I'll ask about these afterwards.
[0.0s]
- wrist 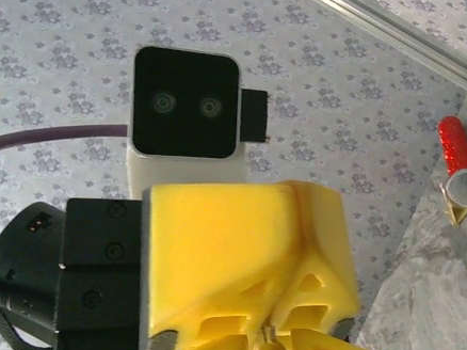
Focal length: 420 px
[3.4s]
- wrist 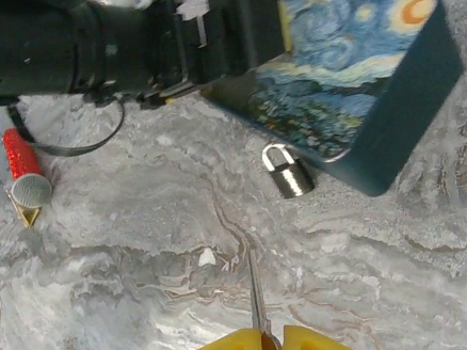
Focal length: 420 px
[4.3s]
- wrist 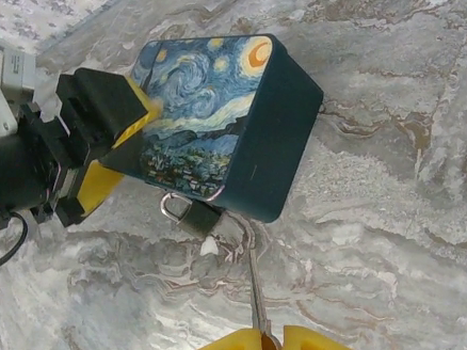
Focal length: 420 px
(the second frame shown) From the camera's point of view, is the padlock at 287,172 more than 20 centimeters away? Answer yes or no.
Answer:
Yes.
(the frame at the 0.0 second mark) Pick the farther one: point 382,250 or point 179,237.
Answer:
Point 382,250.
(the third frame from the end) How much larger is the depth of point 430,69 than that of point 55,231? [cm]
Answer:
Point 430,69 is farther by 59.8 centimeters.
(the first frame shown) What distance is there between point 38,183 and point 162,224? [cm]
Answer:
It's about 71.5 centimeters.
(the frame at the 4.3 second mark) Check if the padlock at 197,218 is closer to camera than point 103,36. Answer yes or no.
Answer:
Yes.
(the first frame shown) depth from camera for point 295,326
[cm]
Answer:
Somewhere near 9.5 centimeters.
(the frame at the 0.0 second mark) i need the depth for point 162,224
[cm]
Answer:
It's roughly 9.1 centimeters from the lens.
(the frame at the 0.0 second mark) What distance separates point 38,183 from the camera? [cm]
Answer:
I'd estimate 73.2 centimeters.
